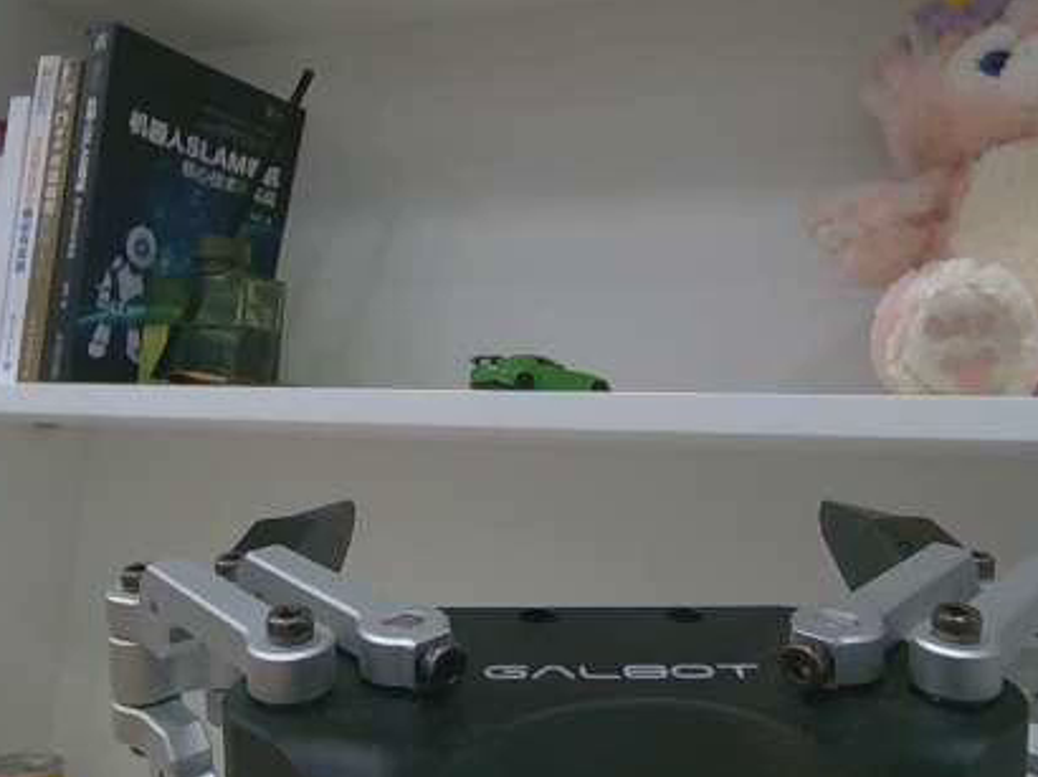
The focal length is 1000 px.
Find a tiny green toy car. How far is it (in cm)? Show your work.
Position in the image: (530, 373)
Edge pixels: (471, 370), (595, 375)
Size in the image = sqrt((595 - 471)**2 + (375 - 370)**2) = 124 px
Physical size ~ 6.8 cm
Distance from the camera = focal length * physical size / size in the image = 1000 * 6.8 / 124 = 54.8 cm
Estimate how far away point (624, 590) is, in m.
0.674
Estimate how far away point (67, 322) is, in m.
0.647
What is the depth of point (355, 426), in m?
0.513
